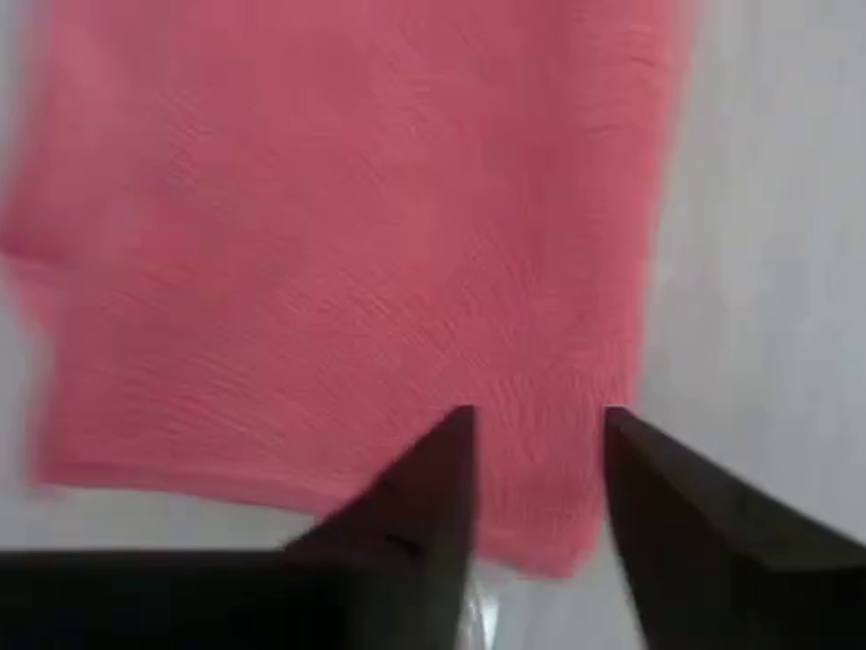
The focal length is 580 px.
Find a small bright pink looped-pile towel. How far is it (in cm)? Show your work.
Pixel: (325, 224)
Edge pixels: (8, 192), (643, 292)
Size in pixels = √((643 - 8)² + (292 - 192)²) = 643 px
Real size ≈ 16.2 cm
Distance from the camera = focal length · real size / size in pixels = 580 · 16.2 / 643 = 14.6 cm
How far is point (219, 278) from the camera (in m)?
0.148
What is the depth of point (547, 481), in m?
0.153
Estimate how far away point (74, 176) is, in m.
0.143
